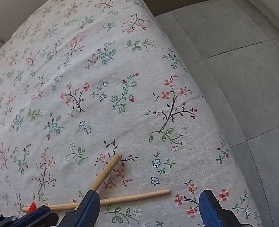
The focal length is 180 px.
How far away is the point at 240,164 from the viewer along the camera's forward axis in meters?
0.42

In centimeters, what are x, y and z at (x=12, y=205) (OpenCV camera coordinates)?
(-23.6, 15.0, 23.8)

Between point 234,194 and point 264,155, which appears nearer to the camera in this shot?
point 234,194

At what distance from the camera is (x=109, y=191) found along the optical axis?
0.624 ft

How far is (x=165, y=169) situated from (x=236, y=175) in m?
0.08

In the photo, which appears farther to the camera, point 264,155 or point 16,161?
point 264,155

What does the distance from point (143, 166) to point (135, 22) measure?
0.729ft

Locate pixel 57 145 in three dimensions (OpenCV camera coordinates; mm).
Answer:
(-117, 42, 237)

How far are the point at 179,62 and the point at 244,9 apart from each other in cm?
67.5

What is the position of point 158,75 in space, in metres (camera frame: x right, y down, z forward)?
(0.022, -0.046, 0.217)

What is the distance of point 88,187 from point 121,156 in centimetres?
5.8

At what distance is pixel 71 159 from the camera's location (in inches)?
8.72

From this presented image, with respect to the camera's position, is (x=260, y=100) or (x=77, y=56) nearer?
(x=77, y=56)

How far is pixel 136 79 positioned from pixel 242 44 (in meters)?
0.54

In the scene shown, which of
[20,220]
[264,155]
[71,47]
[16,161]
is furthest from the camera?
[264,155]

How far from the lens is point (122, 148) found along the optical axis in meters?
0.20

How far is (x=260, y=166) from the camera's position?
40.2 centimetres

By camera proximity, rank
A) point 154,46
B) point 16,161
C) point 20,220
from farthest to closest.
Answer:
point 16,161 → point 154,46 → point 20,220

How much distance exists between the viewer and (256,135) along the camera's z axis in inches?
17.17

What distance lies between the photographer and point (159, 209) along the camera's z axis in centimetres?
16.6

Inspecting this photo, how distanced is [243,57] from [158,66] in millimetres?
472

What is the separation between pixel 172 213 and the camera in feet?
0.53

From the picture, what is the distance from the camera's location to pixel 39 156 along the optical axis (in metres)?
0.24
